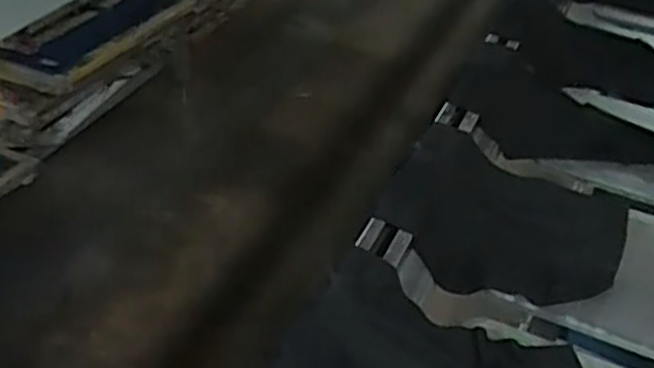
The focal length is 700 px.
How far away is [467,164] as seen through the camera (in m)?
0.734

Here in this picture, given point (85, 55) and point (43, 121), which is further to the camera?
point (43, 121)

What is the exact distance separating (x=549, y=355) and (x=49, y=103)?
4.226 feet

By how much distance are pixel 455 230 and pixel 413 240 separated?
0.047 m

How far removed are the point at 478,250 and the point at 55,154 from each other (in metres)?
1.336

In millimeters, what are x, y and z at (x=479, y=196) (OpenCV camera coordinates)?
(152, 12, 701)

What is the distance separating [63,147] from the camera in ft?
5.586

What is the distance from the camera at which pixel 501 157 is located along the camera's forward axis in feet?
2.497

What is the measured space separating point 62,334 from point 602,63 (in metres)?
1.104

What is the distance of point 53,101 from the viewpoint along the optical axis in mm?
1534

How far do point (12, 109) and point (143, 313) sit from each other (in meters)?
0.558

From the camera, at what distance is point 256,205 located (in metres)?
1.631

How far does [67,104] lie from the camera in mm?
1551

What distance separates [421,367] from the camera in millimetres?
562

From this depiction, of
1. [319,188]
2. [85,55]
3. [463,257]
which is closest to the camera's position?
[463,257]

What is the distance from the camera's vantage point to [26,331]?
4.489 ft

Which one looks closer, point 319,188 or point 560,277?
point 560,277

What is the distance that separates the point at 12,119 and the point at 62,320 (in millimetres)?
494

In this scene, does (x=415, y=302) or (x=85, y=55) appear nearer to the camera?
(x=415, y=302)

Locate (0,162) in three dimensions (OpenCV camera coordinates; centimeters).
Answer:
(-68.6, -4.5, 147.1)

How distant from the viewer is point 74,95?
1.508 metres

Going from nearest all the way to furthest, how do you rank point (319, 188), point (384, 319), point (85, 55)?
point (384, 319) → point (85, 55) → point (319, 188)

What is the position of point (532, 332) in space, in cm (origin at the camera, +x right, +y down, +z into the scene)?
(17.8, 12.9, 60.7)
